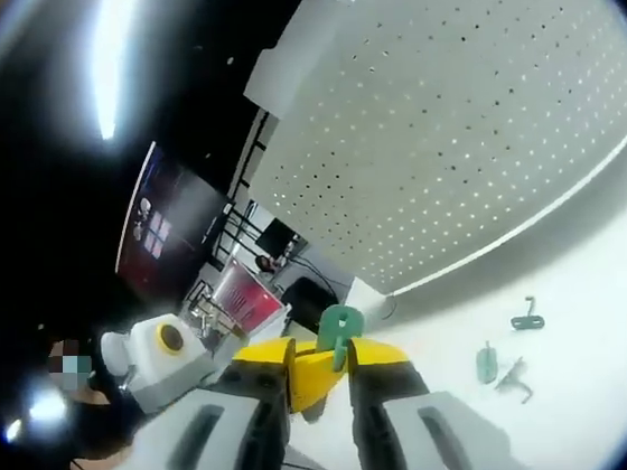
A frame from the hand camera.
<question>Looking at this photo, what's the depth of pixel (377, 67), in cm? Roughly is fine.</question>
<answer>It's about 21 centimeters away.</answer>
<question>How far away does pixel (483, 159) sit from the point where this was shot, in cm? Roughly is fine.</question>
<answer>The depth is 23 centimeters.</answer>
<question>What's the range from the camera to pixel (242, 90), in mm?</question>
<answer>Estimated at 2658 millimeters.</answer>
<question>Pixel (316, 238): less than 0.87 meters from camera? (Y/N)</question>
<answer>Y</answer>
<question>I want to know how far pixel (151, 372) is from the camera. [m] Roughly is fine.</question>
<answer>Looks like 0.11 meters.</answer>
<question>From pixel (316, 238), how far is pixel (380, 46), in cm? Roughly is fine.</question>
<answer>Just about 35 centimeters.</answer>
